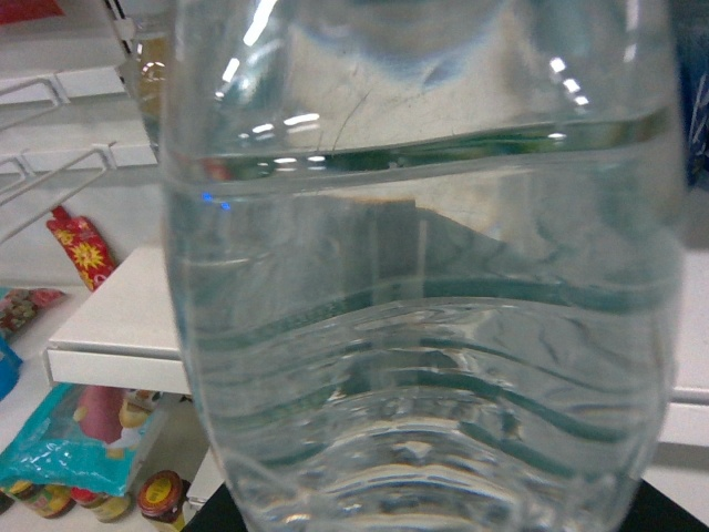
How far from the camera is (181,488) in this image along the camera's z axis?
70.1cm

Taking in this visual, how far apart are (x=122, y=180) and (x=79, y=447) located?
1.252ft

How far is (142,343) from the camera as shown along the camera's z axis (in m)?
0.347

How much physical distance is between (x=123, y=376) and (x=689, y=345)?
1.315 feet

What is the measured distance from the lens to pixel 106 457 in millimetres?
510

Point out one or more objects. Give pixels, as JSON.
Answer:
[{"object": "clear ribbed water bottle", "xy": [421, 310]}]

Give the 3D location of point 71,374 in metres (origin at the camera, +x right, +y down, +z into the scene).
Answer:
(-0.240, 0.080, 0.364)

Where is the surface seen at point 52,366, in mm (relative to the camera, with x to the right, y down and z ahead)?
(-257, 75, 367)

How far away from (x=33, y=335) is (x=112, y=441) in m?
0.364

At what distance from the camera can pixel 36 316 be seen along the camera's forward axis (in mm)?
790

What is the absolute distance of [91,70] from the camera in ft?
1.769

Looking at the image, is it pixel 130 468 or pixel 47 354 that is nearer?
pixel 47 354

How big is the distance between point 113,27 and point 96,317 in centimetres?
37.9

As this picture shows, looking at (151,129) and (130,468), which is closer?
(151,129)

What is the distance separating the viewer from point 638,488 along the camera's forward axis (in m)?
0.079

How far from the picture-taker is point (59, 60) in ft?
1.847

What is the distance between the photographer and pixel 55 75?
0.549m

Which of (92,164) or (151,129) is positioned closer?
(151,129)
